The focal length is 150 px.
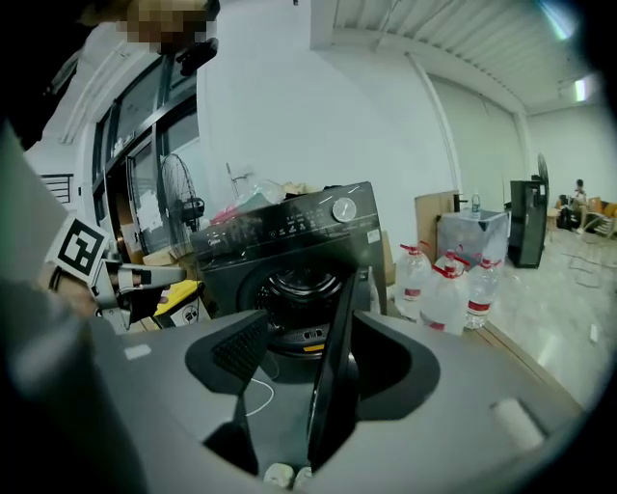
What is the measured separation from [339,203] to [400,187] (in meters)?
1.06

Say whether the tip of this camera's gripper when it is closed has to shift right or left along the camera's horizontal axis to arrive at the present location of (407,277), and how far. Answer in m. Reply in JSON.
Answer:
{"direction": "right", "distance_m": 0.659}

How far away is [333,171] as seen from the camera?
1.04 meters

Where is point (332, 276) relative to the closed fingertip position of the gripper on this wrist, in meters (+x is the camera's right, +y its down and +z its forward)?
(0.084, 0.058, 0.359)

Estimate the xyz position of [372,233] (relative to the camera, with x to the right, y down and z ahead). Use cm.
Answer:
(18.3, -2.4, 39.7)

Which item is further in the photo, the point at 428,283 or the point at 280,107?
the point at 280,107

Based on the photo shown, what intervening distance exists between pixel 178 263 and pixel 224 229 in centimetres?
114.9

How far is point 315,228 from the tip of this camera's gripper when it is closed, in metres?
0.29

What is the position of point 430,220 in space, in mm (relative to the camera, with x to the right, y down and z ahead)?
(1120, -200, 1103)

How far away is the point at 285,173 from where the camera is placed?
104.4 centimetres

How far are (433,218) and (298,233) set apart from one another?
1392 millimetres

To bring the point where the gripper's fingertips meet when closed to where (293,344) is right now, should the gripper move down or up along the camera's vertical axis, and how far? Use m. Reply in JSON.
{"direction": "down", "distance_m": 0.365}

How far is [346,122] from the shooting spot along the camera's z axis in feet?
3.10

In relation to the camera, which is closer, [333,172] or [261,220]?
[261,220]

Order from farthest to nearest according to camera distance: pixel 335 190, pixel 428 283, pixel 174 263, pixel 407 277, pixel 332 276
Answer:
pixel 174 263 > pixel 407 277 > pixel 428 283 > pixel 332 276 > pixel 335 190

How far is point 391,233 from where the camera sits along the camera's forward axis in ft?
3.81

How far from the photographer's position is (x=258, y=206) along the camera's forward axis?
387 millimetres

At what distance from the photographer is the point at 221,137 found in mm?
950

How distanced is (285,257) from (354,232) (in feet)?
0.66

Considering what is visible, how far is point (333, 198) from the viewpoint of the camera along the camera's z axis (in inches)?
14.52

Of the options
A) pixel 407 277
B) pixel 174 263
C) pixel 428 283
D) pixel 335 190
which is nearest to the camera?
pixel 335 190

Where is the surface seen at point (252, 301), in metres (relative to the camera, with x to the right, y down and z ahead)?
(-0.190, 0.200, 0.455)

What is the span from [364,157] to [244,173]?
957 mm

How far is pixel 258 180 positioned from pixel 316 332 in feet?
3.52

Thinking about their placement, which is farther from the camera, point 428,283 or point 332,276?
point 428,283

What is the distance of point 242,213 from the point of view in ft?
1.23

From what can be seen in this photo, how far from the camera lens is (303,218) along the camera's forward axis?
37.4 cm
